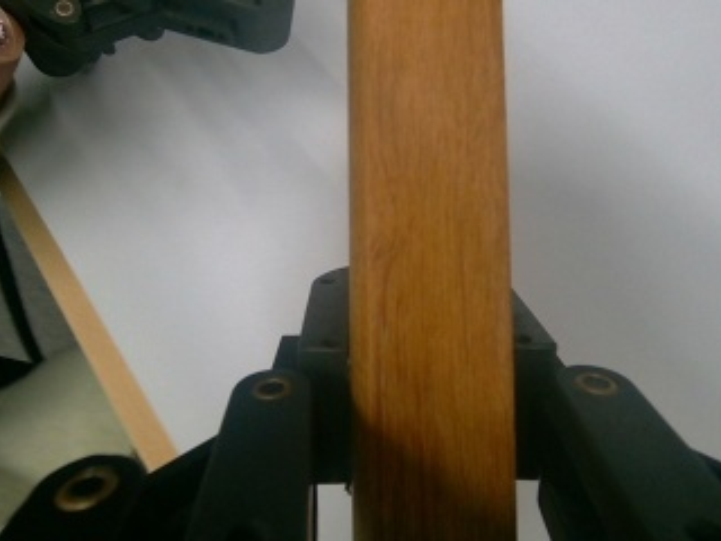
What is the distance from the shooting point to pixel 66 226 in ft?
0.815

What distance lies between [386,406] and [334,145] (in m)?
0.167

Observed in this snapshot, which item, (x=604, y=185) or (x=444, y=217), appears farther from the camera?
(x=604, y=185)

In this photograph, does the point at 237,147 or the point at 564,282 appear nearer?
the point at 564,282

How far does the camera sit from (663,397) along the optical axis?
0.173 m

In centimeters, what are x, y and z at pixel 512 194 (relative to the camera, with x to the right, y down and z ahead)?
(6.2, -3.1, 19.8)

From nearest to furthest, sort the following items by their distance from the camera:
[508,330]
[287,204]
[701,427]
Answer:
[508,330] → [701,427] → [287,204]

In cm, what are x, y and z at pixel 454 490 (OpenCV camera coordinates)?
(1.3, 3.2, 7.0)

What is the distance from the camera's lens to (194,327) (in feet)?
0.725

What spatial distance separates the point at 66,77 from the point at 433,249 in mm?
275

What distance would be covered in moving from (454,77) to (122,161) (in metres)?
0.220

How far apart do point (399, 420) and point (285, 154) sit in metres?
0.176

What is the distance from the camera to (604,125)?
19.4cm

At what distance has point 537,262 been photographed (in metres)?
0.191

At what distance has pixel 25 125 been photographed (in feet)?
0.876

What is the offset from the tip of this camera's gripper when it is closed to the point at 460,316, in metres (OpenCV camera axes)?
(0.005, 0.000, -0.041)

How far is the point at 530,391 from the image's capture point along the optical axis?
3.10 inches

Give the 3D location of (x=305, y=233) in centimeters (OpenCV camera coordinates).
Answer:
(-2.4, -1.6, 21.6)

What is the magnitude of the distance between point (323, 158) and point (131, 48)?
12.8cm

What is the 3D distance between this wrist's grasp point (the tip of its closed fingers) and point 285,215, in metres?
0.120

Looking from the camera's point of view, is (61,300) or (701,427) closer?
(701,427)

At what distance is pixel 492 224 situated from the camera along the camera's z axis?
73 mm

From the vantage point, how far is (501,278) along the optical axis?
0.072m

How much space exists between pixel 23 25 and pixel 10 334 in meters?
1.334

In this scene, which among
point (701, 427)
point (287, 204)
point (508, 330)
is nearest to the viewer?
point (508, 330)

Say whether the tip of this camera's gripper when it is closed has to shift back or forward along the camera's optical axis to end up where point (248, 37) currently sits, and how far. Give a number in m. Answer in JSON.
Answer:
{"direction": "forward", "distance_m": 0.059}

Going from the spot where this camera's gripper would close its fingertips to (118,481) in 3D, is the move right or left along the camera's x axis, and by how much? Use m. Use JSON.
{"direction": "left", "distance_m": 0.039}
